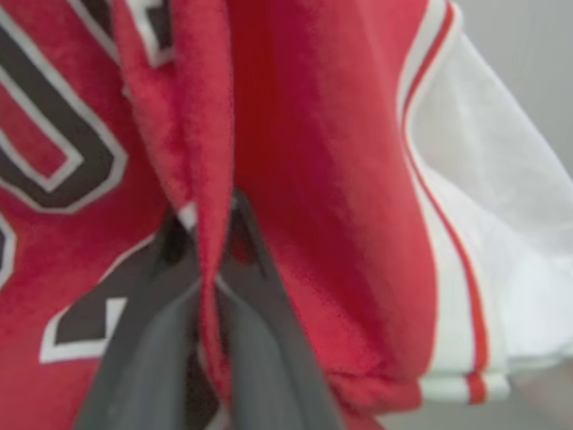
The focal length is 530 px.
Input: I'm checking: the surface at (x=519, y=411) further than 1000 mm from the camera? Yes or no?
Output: no
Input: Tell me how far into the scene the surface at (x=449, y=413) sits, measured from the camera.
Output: 70.6 cm
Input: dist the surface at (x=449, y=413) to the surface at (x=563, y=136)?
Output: 36.6 cm
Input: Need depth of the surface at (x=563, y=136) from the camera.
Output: 56.6 cm
